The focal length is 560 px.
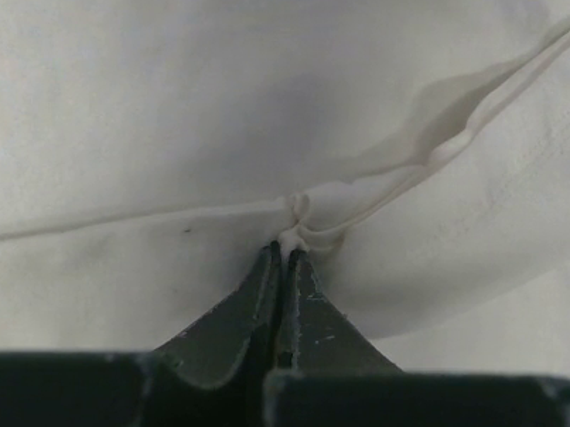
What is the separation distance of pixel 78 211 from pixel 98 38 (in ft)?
0.14

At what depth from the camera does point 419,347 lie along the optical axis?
0.18 meters

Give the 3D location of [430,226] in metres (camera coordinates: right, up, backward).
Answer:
(0.043, -0.004, -0.162)

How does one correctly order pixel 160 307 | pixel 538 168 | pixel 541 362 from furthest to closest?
pixel 541 362
pixel 538 168
pixel 160 307

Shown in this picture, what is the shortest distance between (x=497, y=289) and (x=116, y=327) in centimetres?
11.9

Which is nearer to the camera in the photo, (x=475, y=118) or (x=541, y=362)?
(x=475, y=118)

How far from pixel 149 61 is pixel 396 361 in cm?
11.6

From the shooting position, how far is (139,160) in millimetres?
137

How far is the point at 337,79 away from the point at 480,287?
0.270ft

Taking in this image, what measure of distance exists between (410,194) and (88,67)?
0.302 ft

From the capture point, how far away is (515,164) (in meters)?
0.17

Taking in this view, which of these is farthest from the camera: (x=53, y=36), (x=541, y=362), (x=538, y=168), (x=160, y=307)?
(x=541, y=362)

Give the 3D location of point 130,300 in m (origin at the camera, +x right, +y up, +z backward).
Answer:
(-0.039, -0.022, -0.143)

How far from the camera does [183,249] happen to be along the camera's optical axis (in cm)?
14.4

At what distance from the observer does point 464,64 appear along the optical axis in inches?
6.31

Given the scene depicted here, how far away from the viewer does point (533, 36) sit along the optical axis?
16.5 centimetres

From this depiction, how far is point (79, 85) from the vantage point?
0.421 feet

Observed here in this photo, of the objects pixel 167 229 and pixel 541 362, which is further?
pixel 541 362

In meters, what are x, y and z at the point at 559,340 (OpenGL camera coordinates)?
(0.099, -0.046, -0.195)

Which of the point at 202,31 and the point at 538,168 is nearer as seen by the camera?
the point at 202,31

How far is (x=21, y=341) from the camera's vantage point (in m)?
0.14

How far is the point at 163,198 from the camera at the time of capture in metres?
0.14

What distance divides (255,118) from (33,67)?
0.174ft
